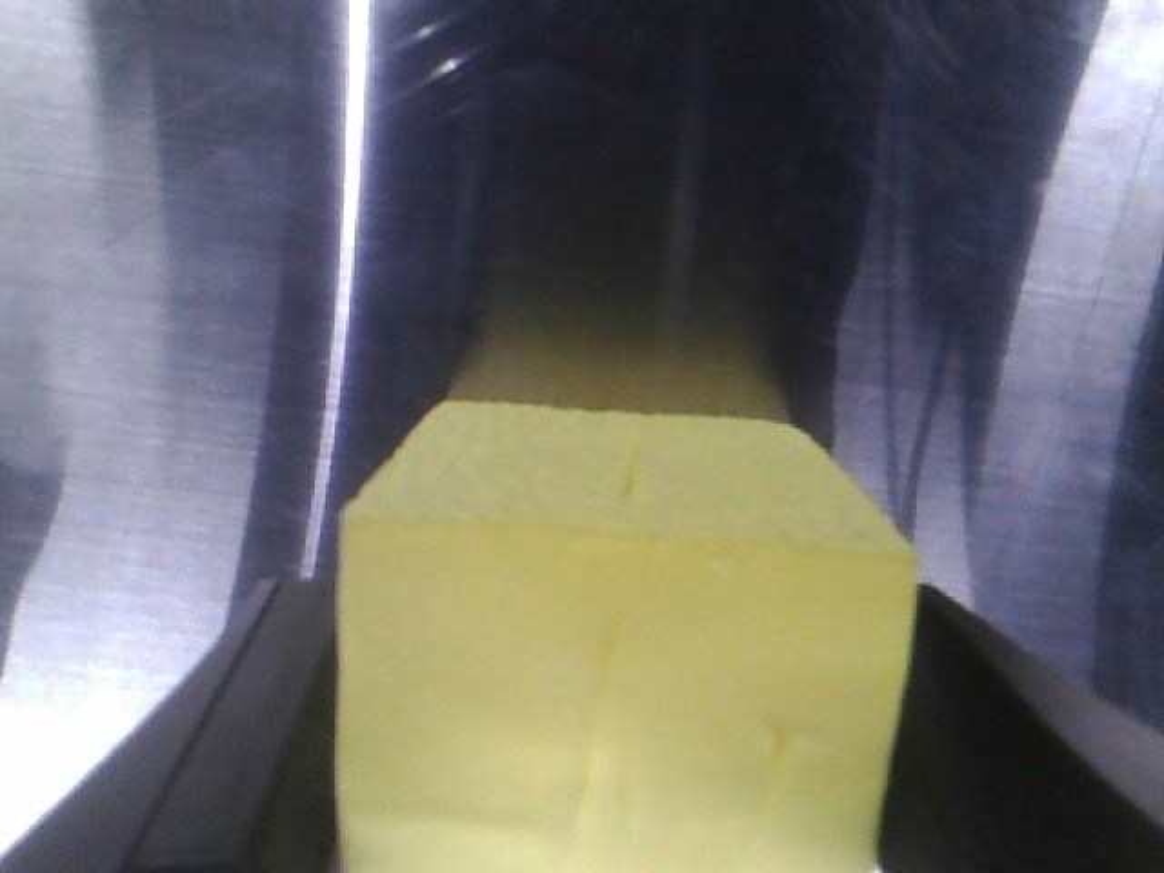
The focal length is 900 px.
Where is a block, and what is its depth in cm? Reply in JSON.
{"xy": [619, 619], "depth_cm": 7.6}
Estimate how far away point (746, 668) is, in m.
0.077
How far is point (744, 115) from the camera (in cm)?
12.4
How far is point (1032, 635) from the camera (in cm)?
13.9
